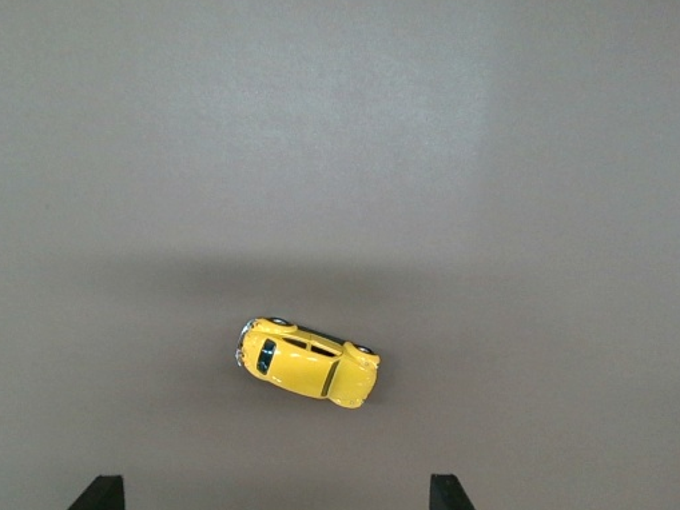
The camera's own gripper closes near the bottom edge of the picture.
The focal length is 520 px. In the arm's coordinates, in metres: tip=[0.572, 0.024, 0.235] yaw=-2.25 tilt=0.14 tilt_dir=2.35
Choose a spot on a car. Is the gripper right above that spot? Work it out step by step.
Car: at (309, 361)
Going straight down, the gripper lands at: (302, 298)
Error right in the picture ≈ 0.005 m
Error up in the picture ≈ -0.037 m
Picture right, in the arm's axes = (cos(yaw), sin(yaw)) = (cos(-2.25), sin(-2.25)) = (-0.628, -0.778)
Picture up, in the arm's axes = (-sin(yaw), cos(yaw)) = (0.778, -0.628)
Move = error right * picture right + error up * picture up = 0.005 * (-0.628, -0.778) + (-0.037) * (0.778, -0.628) = (-0.032, 0.019) m
Goal = tip + move = (0.572, 0.024) + (-0.032, 0.019) = (0.540, 0.043) m
Distance to move = sqrt((-0.032)^2 + 0.019^2) = 0.037 m
Lined up (within 0.02 m)? 0.037 >= 0.02, so no
